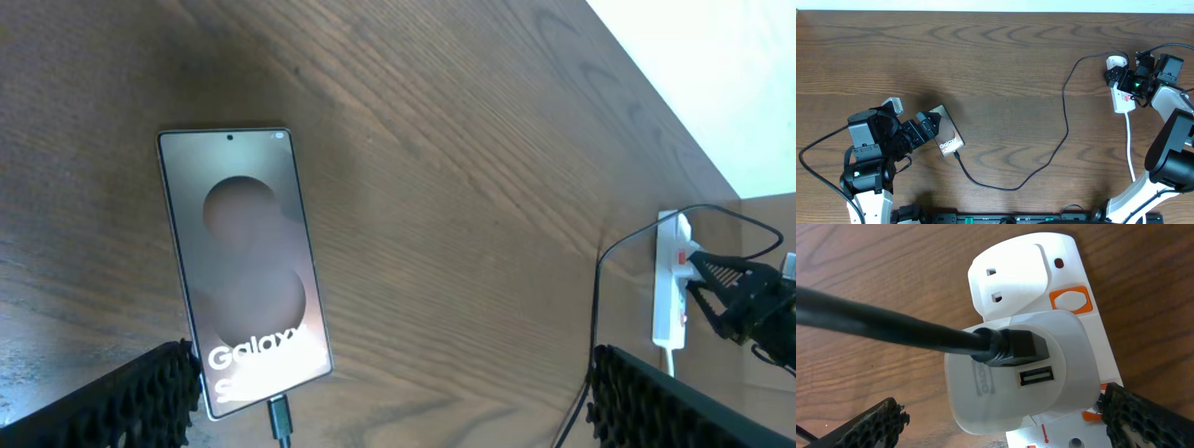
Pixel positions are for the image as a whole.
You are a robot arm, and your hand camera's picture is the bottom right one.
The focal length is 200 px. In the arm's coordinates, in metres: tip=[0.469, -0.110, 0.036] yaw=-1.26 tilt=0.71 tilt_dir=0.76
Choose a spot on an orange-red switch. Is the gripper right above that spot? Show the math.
Orange-red switch: at (1069, 300)
Where the gripper would land: (992, 409)
Offset right in the picture ≈ 0.038 m
Offset up in the picture ≈ 0.056 m
Picture right, in the arm's axes = (cos(yaw), sin(yaw)) = (cos(-1.26), sin(-1.26)) = (0.306, -0.952)
Picture up, in the arm's axes = (-sin(yaw), cos(yaw)) = (0.952, 0.306)
Move = offset right × picture right + offset up × picture up = 0.038 × (0.306, -0.952) + 0.056 × (0.952, 0.306) = (0.065, -0.019) m
Target = tip + move = (0.469, -0.110) + (0.065, -0.019) = (0.534, -0.129) m
Distance to move = √(0.065² + (-0.019)²) = 0.068 m
Lined up (within 0.02 m)? 0.068 ≥ 0.02, so no
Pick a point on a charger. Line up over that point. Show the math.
Charger: at (889, 326)
Where the gripper would land: (992, 409)
Offset right in the picture ≈ 0.010 m, ignoring height (the point only appears left of the landing spot because of the viewpoint)
Offset up in the picture ≈ 0.022 m
Picture right, in the arm's axes = (cos(yaw), sin(yaw)) = (cos(-1.26), sin(-1.26)) = (0.306, -0.952)
Picture up, in the arm's axes = (-sin(yaw), cos(yaw)) = (0.952, 0.306)
Move = offset right × picture right + offset up × picture up = 0.010 × (0.306, -0.952) + 0.022 × (0.952, 0.306) = (0.024, -0.003) m
Target = tip + move = (0.469, -0.110) + (0.024, -0.003) = (0.493, -0.113) m
Distance to move = √(0.024² + (-0.003)²) = 0.024 m
Lined up already (within 0.02 m)? 0.024 ≥ 0.02, so no
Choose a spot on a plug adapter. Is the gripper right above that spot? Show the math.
Plug adapter: at (1007, 379)
Where the gripper would land: (992, 409)
Offset right in the picture ≈ 0.012 m
Offset up in the picture ≈ 0.014 m
Picture right, in the arm's axes = (cos(yaw), sin(yaw)) = (cos(-1.26), sin(-1.26)) = (0.306, -0.952)
Picture up, in the arm's axes = (-sin(yaw), cos(yaw)) = (0.952, 0.306)
Move = offset right × picture right + offset up × picture up = 0.012 × (0.306, -0.952) + 0.014 × (0.952, 0.306) = (0.017, -0.007) m
Target = tip + move = (0.469, -0.110) + (0.017, -0.007) = (0.486, -0.117) m
Distance to move = √(0.017² + (-0.007)²) = 0.018 m
Lined up (within 0.02 m)? 0.018 < 0.02, so yes
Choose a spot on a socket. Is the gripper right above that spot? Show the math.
Socket: at (1045, 267)
Where the gripper would land: (992, 409)
Offset right in the picture ≈ 0.026 m
Offset up in the picture ≈ 0.076 m
Picture right, in the arm's axes = (cos(yaw), sin(yaw)) = (cos(-1.26), sin(-1.26)) = (0.306, -0.952)
Picture up, in the arm's axes = (-sin(yaw), cos(yaw)) = (0.952, 0.306)
Move = offset right × picture right + offset up × picture up = 0.026 × (0.306, -0.952) + 0.076 × (0.952, 0.306) = (0.080, -0.001) m
Target = tip + move = (0.469, -0.110) + (0.080, -0.001) = (0.549, -0.111) m
Distance to move = √(0.080² + (-0.001)²) = 0.080 m
Lined up (within 0.02 m)? 0.080 ≥ 0.02, so no
